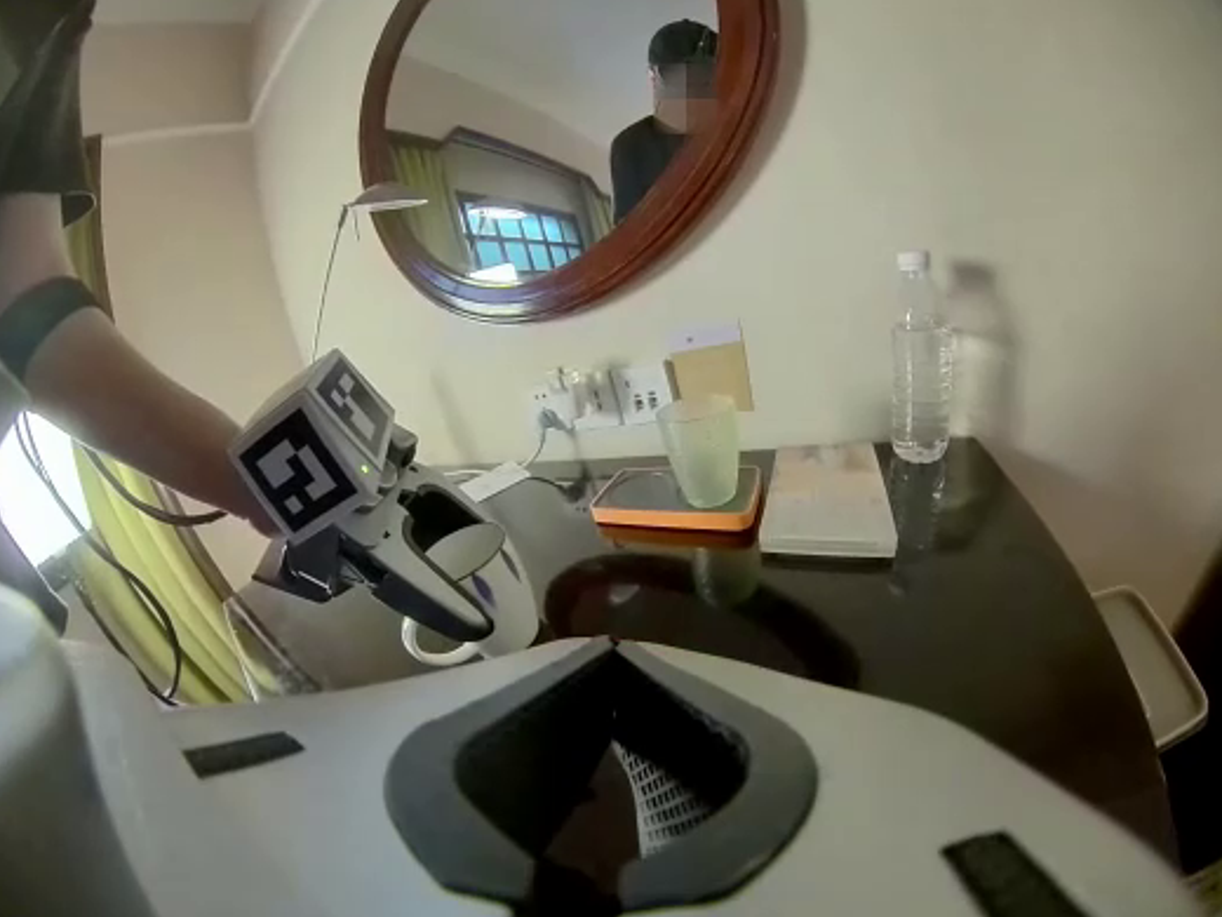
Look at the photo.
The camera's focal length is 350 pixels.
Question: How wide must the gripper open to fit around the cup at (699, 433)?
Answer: roughly 67 millimeters

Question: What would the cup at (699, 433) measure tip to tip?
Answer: roughly 116 millimeters

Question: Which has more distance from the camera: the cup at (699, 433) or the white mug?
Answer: the cup

